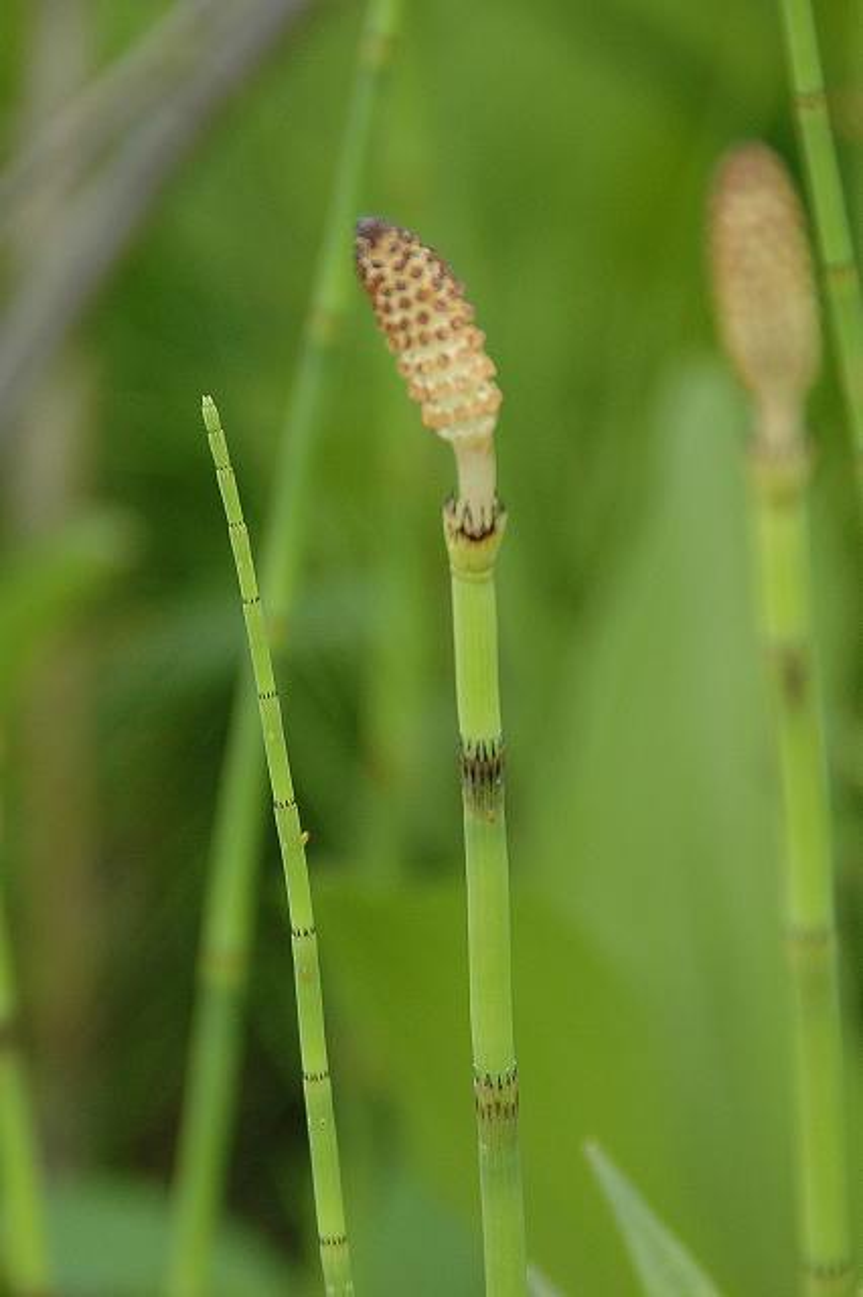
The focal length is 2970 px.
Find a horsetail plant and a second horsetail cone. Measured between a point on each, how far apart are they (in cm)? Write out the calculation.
Horsetail plant: at (471, 544), depth ≈ 24.8 cm
Second horsetail cone: at (438, 355), depth ≈ 24.6 cm
Difference in the image plane ≈ 1.6 cm
Depth difference = 24.8 - 24.6 = 0.2 cm
Total distance = √(difference in the image plane² + depth difference²) = √(1.6² + 0.2²) = 1.6 cm
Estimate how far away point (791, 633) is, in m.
0.271
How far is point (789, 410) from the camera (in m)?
0.259
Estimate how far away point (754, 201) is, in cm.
25.3
